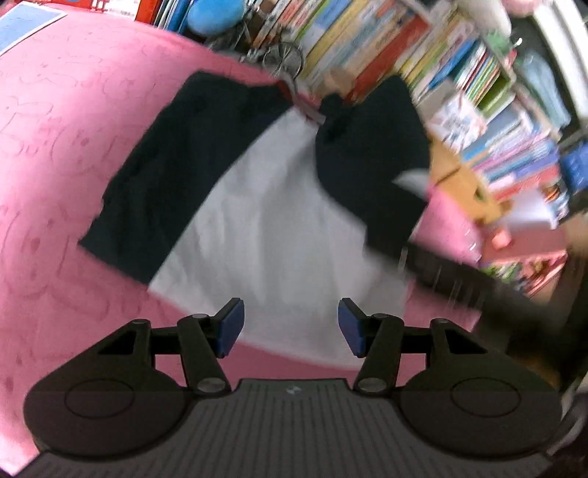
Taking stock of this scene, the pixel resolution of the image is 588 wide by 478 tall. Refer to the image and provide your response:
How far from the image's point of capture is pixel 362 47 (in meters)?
0.340

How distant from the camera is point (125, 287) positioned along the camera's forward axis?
0.493ft

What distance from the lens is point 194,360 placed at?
0.224ft

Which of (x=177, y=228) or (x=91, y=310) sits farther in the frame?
(x=177, y=228)

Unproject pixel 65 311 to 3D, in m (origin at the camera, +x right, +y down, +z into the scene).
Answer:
(-0.139, 0.045, 0.121)

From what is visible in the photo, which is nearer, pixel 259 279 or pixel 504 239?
pixel 259 279

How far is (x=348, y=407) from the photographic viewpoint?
0.167 feet

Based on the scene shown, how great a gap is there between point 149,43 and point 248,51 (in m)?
0.139

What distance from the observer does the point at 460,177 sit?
0.481 meters

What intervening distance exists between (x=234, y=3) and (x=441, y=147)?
408 millimetres

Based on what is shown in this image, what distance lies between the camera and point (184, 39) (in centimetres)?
27.0

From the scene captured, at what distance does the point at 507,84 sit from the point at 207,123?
21.28 inches

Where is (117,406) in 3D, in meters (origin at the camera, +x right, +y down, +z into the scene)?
(-0.040, 0.038, 0.044)

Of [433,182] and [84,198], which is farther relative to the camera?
[433,182]

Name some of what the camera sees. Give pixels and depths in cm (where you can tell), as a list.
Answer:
- pink bedspread [66,147]: 15.3 cm
- white T-shirt [272,228]

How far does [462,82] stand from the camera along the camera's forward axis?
377 mm

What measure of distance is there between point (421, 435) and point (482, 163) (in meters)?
0.598

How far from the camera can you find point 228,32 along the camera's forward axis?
27.3cm
